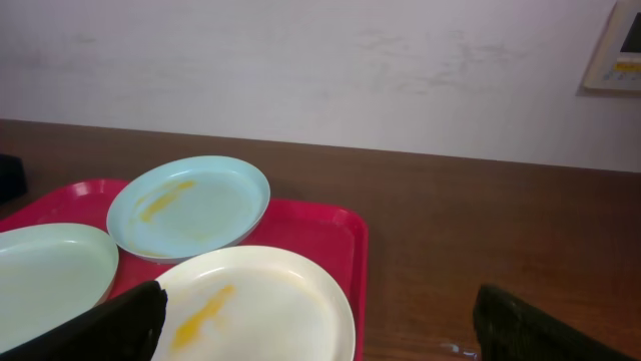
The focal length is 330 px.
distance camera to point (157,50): 58.9 centimeters
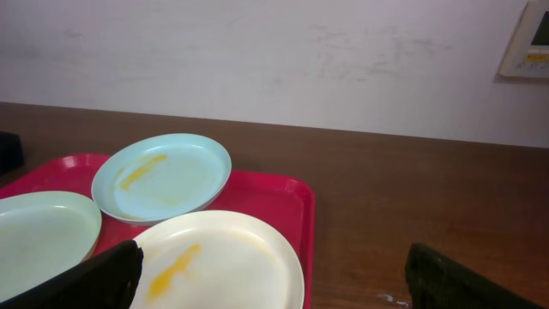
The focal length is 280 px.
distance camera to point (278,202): 38.6 centimeters
